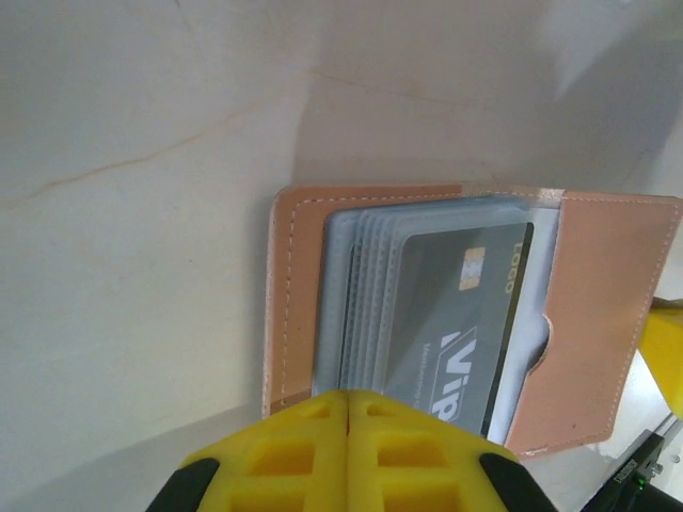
Point (363, 78) closer than 5.4 cm to the lens? Write 1 for yes and 0 for no.

0

From this vantage point, how far off is the dark credit card seen at (454, 321)? In centimetres, please. No need to be exact.

10 cm, roughly.

Could you check which is nearer to the camera, point (615, 285) or point (475, 145)?

Point (475, 145), by the look of it.

Please report the distance between the lens and point (113, 289). In centimetres, please. No need to be exact.

Point (113, 289) sits about 7 cm away.

Let me know the depth of point (41, 104). In centimetres, please. No need to be exact.

I'd say 6 cm.

Tell me how far it is between the dark credit card seen at (454, 321) and point (41, 104). In centimetres, please. No need to be exact.

Somewhere around 9 cm.

From the camera, how far is point (146, 165)? In centimetres, please. No need to be exact.

Looks like 7 cm.

Looking at this photo, what's the depth of point (377, 462)? In centimetres, please. No need to be exact.

It's about 6 cm away.

